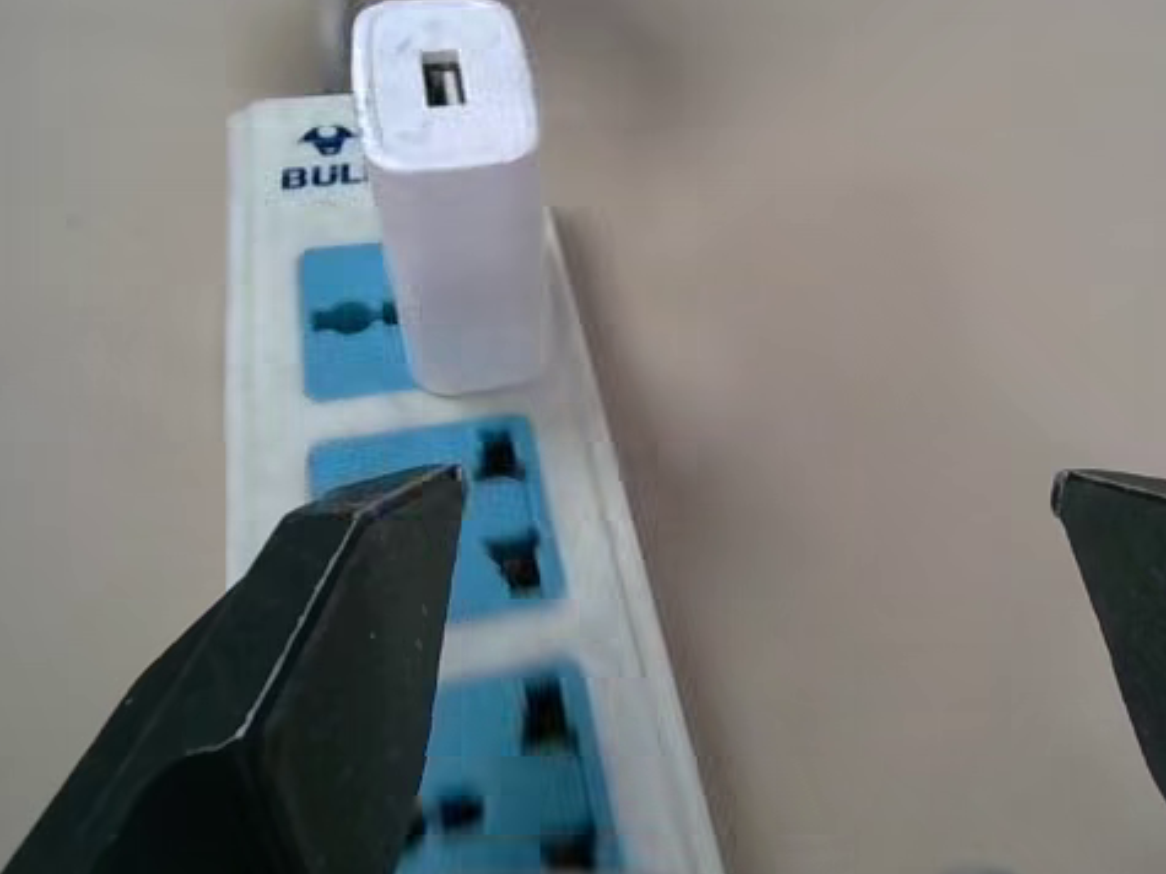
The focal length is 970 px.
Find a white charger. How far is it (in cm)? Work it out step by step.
Pixel: (455, 187)
Opposite edges: (377, 205), (537, 180)
Size in the image = √((537 - 377)² + (205 - 180)²) = 162 px
Real size ≈ 2.4 cm
Distance from the camera = focal length · real size / size in the image = 970 · 2.4 / 162 = 14.4 cm
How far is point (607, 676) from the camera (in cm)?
15.2
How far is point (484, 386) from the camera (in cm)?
17.4
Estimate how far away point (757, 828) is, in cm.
16.0
